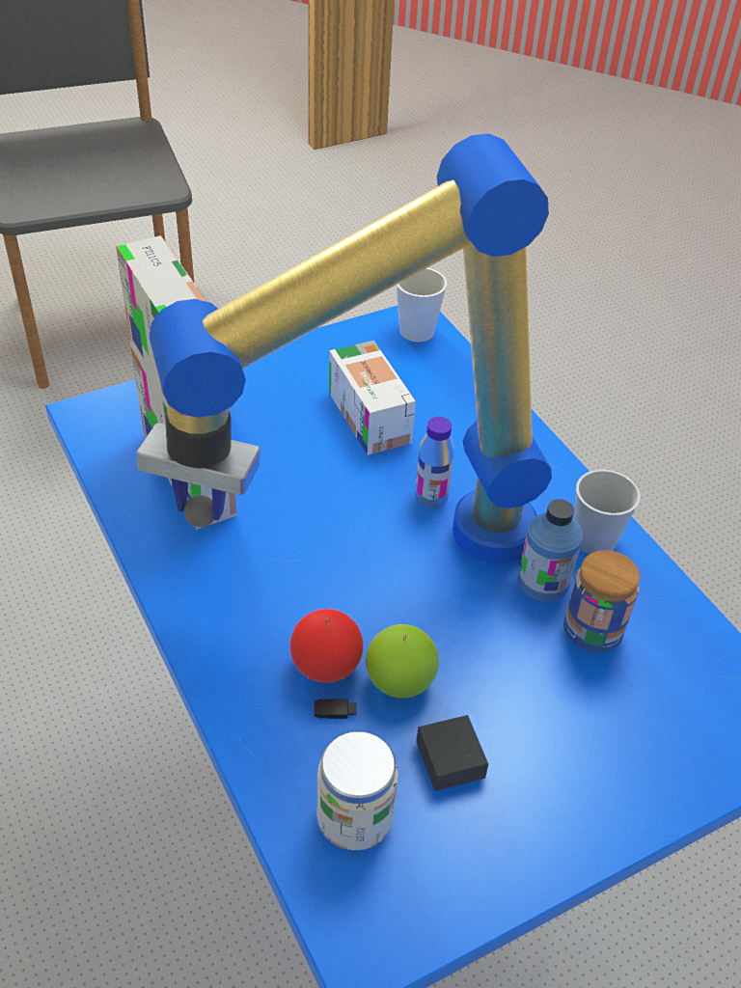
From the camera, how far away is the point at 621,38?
3.912 m

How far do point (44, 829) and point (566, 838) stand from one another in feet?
3.624

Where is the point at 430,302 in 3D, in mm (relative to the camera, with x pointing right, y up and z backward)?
(88, 278, -1573)

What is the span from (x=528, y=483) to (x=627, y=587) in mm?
166

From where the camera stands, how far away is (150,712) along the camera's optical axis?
202.4cm

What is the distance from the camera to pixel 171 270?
122.2 centimetres

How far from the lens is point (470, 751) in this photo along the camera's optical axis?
1.110m

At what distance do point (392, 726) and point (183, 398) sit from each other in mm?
417

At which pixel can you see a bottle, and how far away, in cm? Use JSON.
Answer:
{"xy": [550, 552], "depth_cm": 123.0}

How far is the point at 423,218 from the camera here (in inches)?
38.73

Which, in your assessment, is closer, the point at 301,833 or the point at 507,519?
the point at 301,833

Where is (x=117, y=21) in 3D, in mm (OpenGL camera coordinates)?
(-584, 1089, -2497)

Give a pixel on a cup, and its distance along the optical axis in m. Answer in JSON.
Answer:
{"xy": [606, 499], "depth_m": 1.351}

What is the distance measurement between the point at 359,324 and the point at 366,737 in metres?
0.796

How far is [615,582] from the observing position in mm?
1175

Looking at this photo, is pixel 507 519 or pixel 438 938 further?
pixel 507 519

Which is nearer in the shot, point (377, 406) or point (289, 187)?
point (377, 406)

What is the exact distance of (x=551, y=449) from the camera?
1.478 metres

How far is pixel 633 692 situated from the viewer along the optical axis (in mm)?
1205
